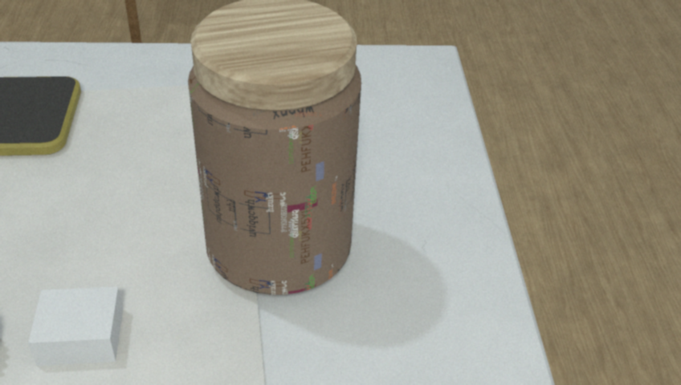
Query: Can you see whether pixel [279, 84] or pixel [417, 301] is farther from the camera? Answer in a sentence.
Result: Comparing how far pixel [279, 84] and pixel [417, 301] are from the camera, the farther is pixel [417, 301].
Query: what depth is the jar located at [275, 141] at
Report lengths in cm. Tell me briefly.
Result: The depth of the jar located at [275, 141] is 29.6 centimeters.
Query: Pixel [247, 103] vs pixel [3, 342], which is nearer the lens? Answer in a sentence.
Result: Between pixel [247, 103] and pixel [3, 342], the one more in the foreground is pixel [247, 103].
Query: Which lies at the greater depth: pixel [313, 285] or pixel [565, 377]? Answer in a sentence.
Result: Of the pair pixel [313, 285] and pixel [565, 377], the one farther out is pixel [565, 377].
Query: How far from the camera would you say pixel [315, 62] is? Report lengths in cm. Tell me briefly.
Result: Judging by eye, pixel [315, 62] is 29.0 centimeters from the camera.
